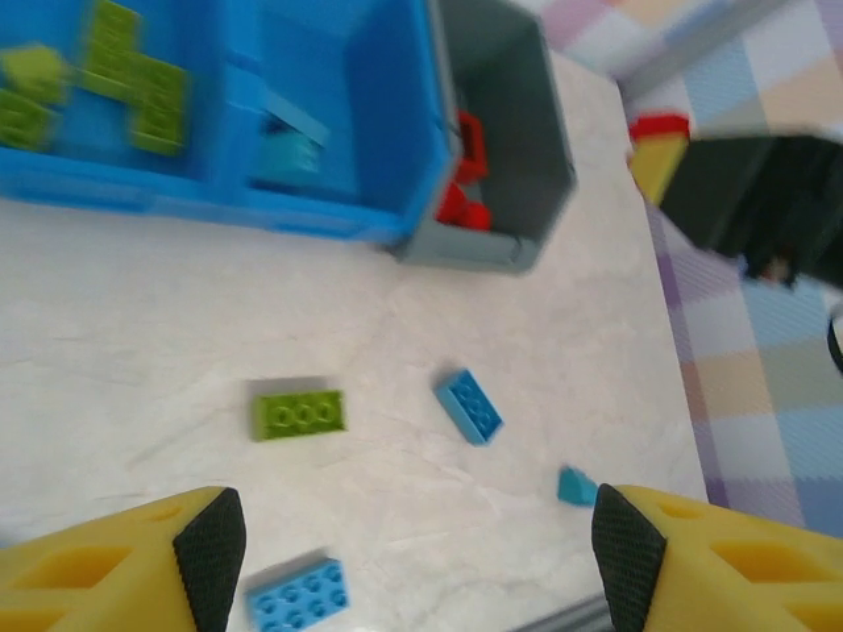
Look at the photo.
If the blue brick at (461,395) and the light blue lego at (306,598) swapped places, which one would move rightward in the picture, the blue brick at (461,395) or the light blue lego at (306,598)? the light blue lego
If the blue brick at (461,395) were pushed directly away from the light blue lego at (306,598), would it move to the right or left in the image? right
